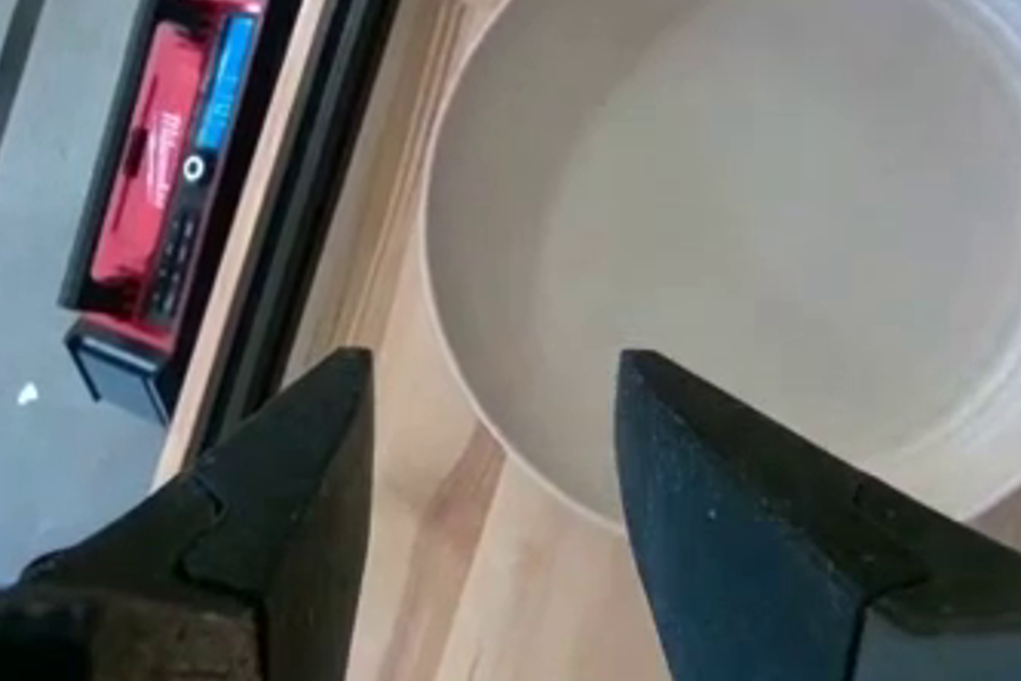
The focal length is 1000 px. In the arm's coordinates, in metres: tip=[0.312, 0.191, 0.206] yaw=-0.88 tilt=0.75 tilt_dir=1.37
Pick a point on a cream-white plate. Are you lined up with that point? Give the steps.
Cream-white plate: at (789, 179)
Going straight down, the gripper lands at: (822, 419)
Gap right in the image ≈ -0.003 m
Gap up in the image ≈ 0.072 m
Image right, in the arm's axes = (cos(yaw), sin(yaw)) = (cos(-0.88), sin(-0.88)) = (0.637, -0.771)
Image up, in the arm's axes = (-sin(yaw), cos(yaw)) = (0.771, 0.637)
Move = gap right × image right + gap up × image up = -0.003 × (0.637, -0.771) + 0.072 × (0.771, 0.637) = (0.054, 0.048) m
Target = tip + move = (0.312, 0.191) + (0.054, 0.048) = (0.366, 0.239) m
Length of the move = √(0.054² + 0.048²) = 0.072 m
Lined up (within 0.02 m)? 0.072 ≥ 0.02, so no
